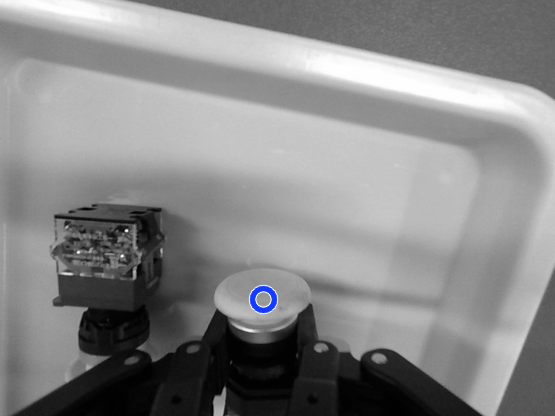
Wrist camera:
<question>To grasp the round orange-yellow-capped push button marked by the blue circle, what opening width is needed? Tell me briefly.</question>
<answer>Somewhere near 3.8 cm.</answer>
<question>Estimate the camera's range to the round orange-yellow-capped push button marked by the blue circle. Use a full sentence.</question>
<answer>The camera is 12.8 cm from the round orange-yellow-capped push button marked by the blue circle.</answer>
